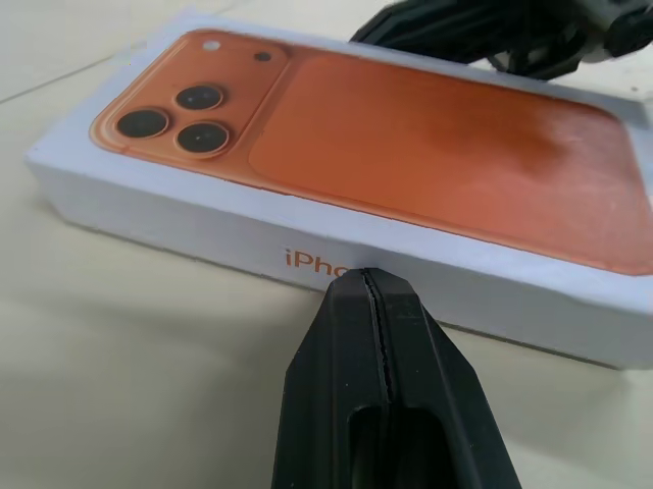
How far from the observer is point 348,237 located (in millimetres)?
90

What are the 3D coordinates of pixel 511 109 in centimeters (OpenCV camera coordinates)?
(5.9, -4.4, 12.8)

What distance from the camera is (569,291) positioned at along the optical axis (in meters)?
0.086

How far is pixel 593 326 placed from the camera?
0.302 ft

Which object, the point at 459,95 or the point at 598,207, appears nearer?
the point at 598,207

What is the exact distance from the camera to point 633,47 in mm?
115

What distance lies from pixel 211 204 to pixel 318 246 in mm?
27

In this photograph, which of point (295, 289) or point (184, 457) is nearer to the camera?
point (184, 457)

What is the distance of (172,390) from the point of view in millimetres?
93

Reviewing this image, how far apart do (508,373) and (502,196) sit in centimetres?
4.5

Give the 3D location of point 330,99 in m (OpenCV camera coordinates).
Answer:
(0.001, -0.046, 0.124)

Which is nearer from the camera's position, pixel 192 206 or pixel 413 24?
pixel 192 206

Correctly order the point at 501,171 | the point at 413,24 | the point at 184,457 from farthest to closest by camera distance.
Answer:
the point at 413,24
the point at 501,171
the point at 184,457

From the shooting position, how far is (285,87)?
0.127m

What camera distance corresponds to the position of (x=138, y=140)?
107 millimetres

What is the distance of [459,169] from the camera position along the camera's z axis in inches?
4.22

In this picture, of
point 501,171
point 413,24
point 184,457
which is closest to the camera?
point 184,457

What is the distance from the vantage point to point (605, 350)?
0.099 meters

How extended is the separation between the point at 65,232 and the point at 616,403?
0.162m

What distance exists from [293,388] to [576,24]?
139mm

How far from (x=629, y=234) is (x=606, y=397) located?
42mm

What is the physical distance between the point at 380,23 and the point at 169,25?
7.8 cm

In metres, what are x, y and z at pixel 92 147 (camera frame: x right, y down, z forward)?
(-0.062, -0.026, 0.105)
